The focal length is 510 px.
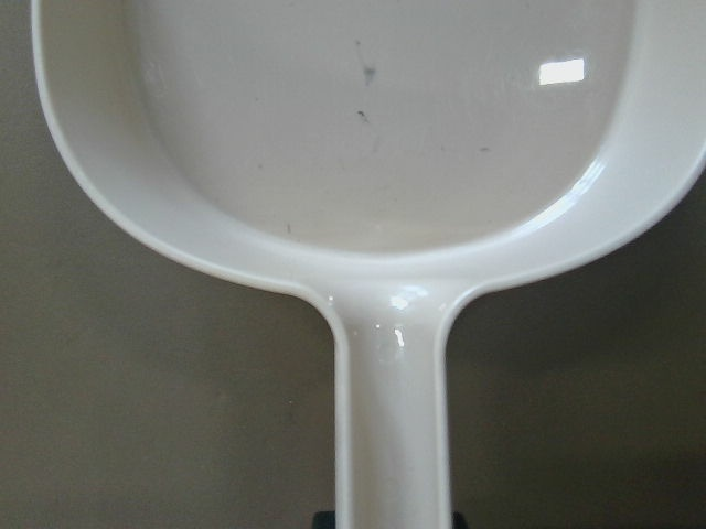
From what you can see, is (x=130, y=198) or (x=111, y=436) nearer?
(x=130, y=198)

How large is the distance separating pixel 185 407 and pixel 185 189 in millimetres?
99

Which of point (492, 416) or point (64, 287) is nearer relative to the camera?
point (64, 287)

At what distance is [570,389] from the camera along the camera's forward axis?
0.817ft

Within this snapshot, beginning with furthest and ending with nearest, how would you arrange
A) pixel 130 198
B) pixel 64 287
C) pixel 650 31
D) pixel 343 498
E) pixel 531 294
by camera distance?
pixel 531 294
pixel 64 287
pixel 650 31
pixel 130 198
pixel 343 498

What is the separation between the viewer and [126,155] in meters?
0.190

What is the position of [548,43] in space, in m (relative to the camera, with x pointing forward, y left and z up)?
(0.211, -0.080, 0.092)

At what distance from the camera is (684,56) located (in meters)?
0.190

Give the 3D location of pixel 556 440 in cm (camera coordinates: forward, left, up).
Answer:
(25.0, -9.9, -8.4)

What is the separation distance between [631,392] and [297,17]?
233mm

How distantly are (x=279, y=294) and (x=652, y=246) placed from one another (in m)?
0.181

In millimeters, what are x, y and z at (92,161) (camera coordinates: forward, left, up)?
(176, 90, 36)

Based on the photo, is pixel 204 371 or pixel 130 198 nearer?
pixel 130 198

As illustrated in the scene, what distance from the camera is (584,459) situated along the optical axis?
9.91 inches

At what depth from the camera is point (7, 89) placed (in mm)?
216

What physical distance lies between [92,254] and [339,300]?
0.137m

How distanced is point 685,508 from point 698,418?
4.7 cm

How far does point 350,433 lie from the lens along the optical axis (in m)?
0.130

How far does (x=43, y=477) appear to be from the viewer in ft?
0.747

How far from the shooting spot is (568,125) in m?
0.211

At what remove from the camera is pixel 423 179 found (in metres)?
0.209

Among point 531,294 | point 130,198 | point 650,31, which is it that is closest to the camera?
point 130,198

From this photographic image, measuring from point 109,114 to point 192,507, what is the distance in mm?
174
